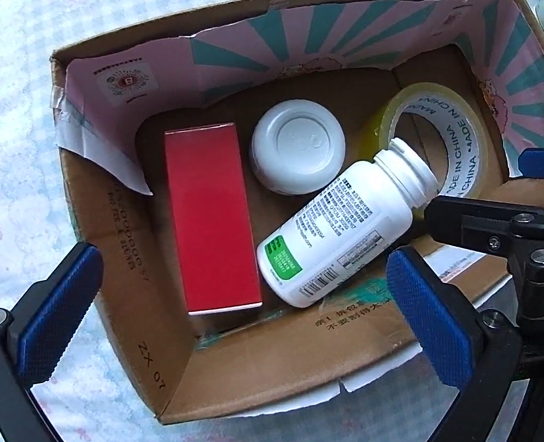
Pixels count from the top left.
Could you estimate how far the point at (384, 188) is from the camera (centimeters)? Its depth is about 16.5 centimeters.
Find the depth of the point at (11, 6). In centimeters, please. The camera is 18.6 centimeters from the point at (11, 6).
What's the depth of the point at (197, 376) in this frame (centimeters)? I'd estimate 15.8 centimeters.
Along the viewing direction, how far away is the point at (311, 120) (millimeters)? The point at (311, 120) sits about 185 millimeters away.
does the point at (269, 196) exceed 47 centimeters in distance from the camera No.
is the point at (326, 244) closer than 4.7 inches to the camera No.
